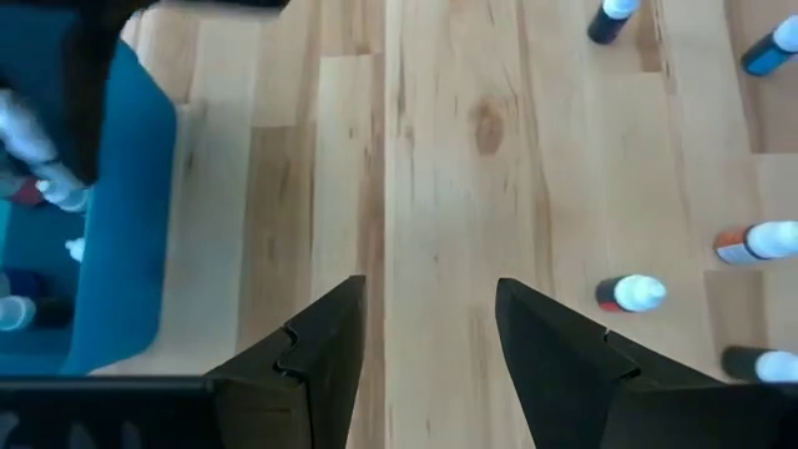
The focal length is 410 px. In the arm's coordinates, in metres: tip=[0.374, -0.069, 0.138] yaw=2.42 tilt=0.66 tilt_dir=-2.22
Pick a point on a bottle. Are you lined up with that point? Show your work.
Bottle: at (754, 243)
Spot straight below the gripper: (434, 330)
Offset right in the image ~ 0.162 m
Offset up in the image ~ 0.039 m
Image right, in the arm's axes = (cos(yaw), sin(yaw)) = (cos(2.42), sin(2.42)) = (-0.751, 0.661)
Image up, in the arm's axes = (-sin(yaw), cos(yaw)) = (-0.661, -0.751)
Move = offset right * image right + offset up * image up = 0.162 * (-0.751, 0.661) + 0.039 * (-0.661, -0.751) = (-0.147, 0.078) m
Target = tip + move = (0.374, -0.069) + (-0.147, 0.078) = (0.227, 0.009) m
Length of the move = sqrt((-0.147)**2 + 0.078**2) = 0.166 m
Lined up (within 0.02 m)? 0.166 >= 0.02, so no
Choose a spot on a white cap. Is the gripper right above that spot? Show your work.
White cap: at (641, 292)
Spot straight below the gripper: (434, 330)
Offset right in the image ~ 0.096 m
Offset up in the image ~ 0.013 m
Image right, in the arm's axes = (cos(yaw), sin(yaw)) = (cos(2.42), sin(2.42)) = (-0.751, 0.661)
Image up, in the arm's axes = (-sin(yaw), cos(yaw)) = (-0.661, -0.751)
Move = offset right * image right + offset up * image up = 0.096 * (-0.751, 0.661) + 0.013 * (-0.661, -0.751) = (-0.081, 0.054) m
Target = tip + move = (0.374, -0.069) + (-0.081, 0.054) = (0.293, -0.015) m
Length of the move = sqrt((-0.081)**2 + 0.054**2) = 0.097 m
Lined up (within 0.02 m)? 0.097 >= 0.02, so no
